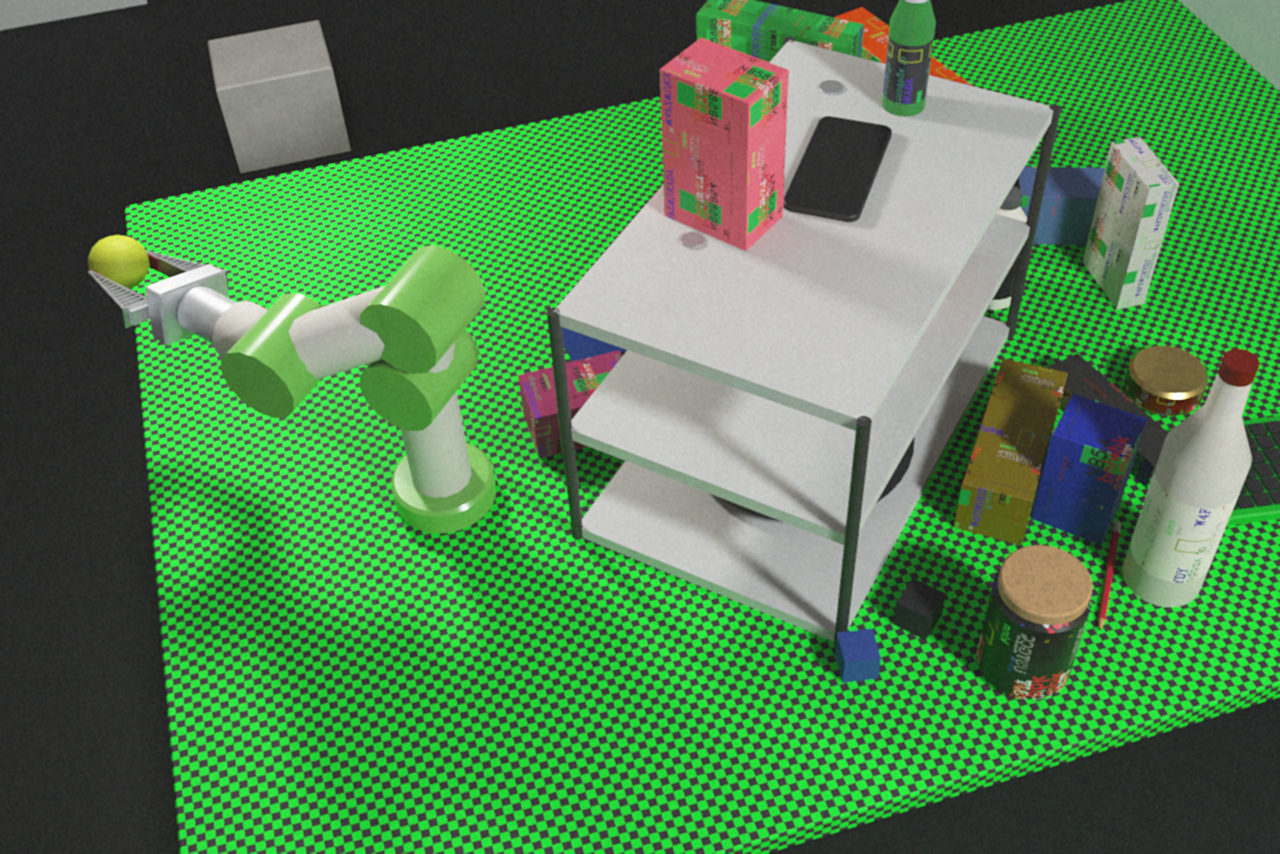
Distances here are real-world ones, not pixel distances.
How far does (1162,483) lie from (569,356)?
691 mm

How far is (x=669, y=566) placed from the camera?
4.772 feet

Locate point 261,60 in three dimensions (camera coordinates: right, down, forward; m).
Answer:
(-0.786, -0.761, 2.962)

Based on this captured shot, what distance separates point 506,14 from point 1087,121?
1.847m

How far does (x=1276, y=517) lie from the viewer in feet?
4.845

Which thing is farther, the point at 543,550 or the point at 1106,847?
the point at 1106,847

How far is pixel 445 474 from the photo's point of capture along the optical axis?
1477mm

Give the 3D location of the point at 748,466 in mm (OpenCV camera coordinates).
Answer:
(102, 37, 1339)

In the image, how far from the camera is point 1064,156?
75.72 inches

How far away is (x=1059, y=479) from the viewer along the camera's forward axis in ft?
4.706

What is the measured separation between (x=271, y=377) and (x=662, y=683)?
47.0cm

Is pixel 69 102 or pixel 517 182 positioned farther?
pixel 69 102

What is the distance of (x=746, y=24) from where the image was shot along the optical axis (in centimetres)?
163.9

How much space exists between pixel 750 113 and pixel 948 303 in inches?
14.93

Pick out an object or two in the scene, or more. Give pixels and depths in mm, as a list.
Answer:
- coin (692,240): 1332 mm

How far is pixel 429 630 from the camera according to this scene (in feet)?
4.677

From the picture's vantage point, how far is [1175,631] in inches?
54.75

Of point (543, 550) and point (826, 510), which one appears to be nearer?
point (826, 510)
